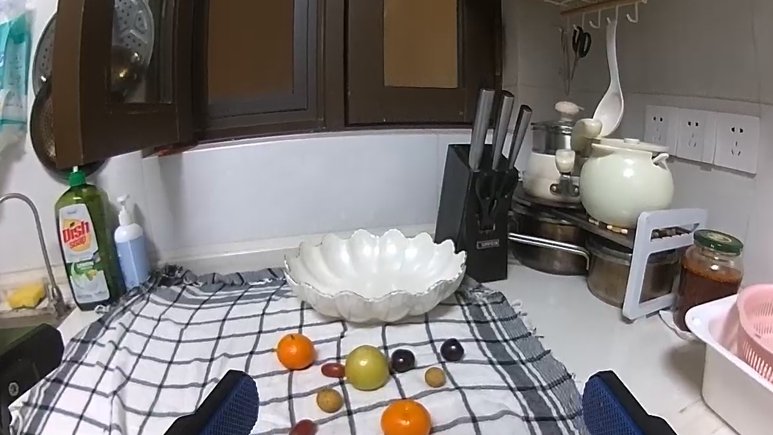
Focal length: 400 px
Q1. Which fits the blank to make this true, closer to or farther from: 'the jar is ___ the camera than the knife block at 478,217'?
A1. closer to

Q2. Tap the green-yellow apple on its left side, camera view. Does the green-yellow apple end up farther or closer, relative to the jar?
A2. closer

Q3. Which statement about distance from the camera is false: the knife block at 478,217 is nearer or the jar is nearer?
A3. the knife block is nearer

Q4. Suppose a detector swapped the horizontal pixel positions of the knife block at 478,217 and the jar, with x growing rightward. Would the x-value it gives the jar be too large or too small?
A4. too small

